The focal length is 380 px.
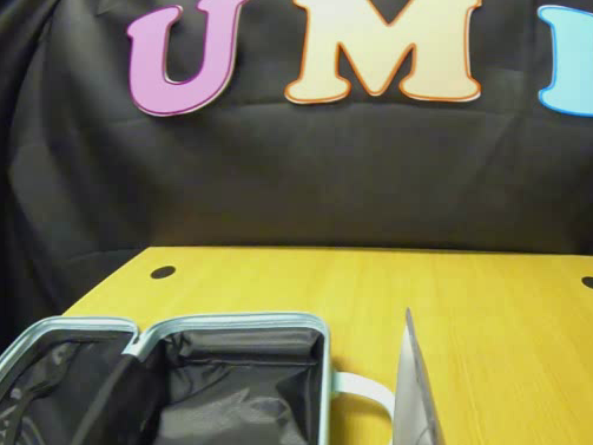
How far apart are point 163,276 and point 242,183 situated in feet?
0.835

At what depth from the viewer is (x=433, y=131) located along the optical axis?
0.640 m

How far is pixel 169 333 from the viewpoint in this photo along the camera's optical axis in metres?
0.420

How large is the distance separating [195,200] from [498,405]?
27.70 inches

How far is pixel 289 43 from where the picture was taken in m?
0.634

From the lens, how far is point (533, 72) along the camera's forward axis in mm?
558

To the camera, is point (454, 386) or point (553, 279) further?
point (553, 279)

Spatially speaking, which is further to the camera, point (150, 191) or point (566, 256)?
point (150, 191)

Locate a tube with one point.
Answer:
[420, 430]

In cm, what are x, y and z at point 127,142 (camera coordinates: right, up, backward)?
(-38.6, 21.2, -76.6)

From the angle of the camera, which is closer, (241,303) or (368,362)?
(368,362)

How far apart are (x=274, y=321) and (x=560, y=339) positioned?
37.0cm

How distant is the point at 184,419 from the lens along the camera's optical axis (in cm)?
33.1

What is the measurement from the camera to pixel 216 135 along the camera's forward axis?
0.726 metres

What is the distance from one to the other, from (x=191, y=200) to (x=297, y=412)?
23.01 inches

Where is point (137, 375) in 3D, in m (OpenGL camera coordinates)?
(-0.184, -0.165, -0.350)

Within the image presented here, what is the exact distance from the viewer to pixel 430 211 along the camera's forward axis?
27.55 inches

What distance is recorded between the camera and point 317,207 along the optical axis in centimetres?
74.6
